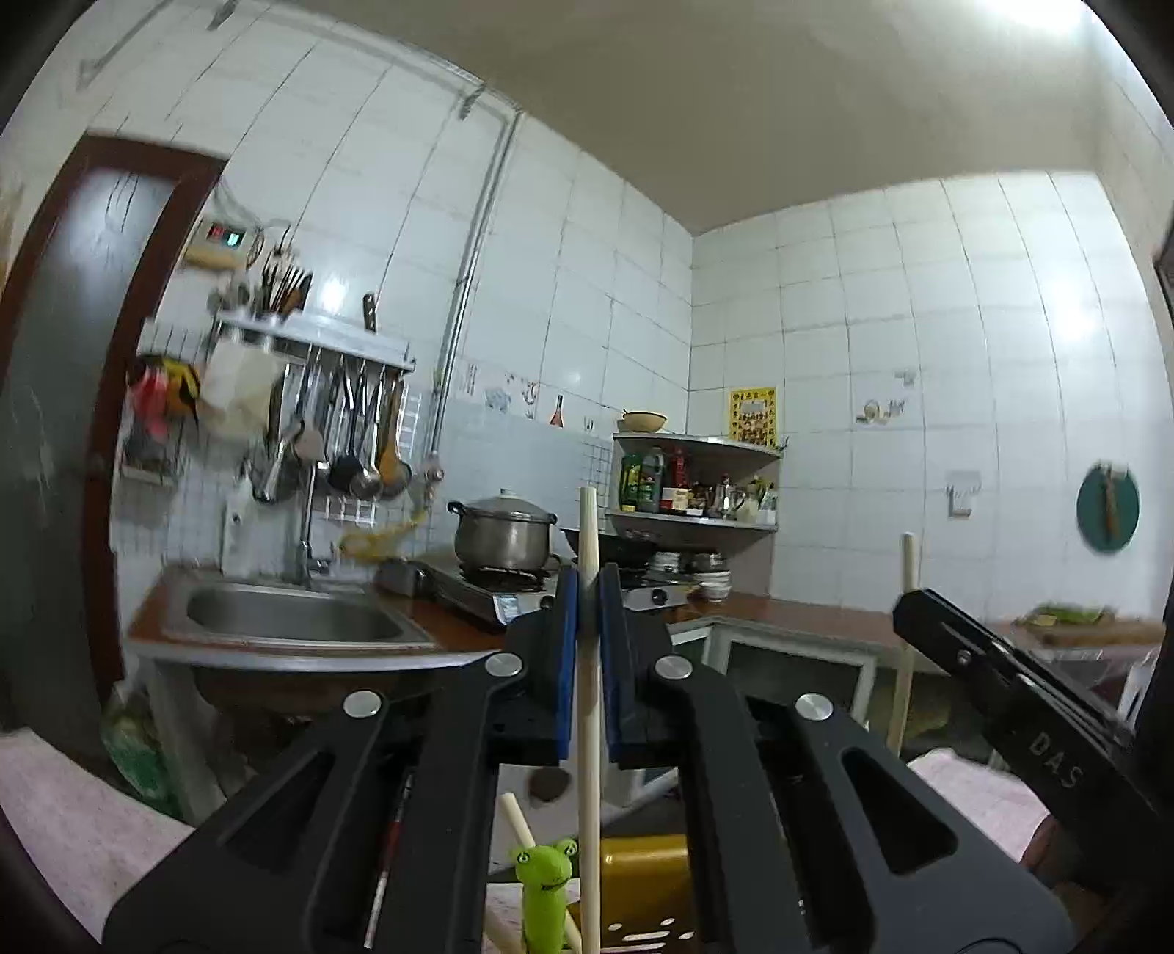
Can the hand, opened 0.4 m, get around the pot @ (502, 535)? Yes or no?
yes
Which is the far one, the pale wooden chopstick @ (588, 704) or the pot @ (502, 535)?
the pot
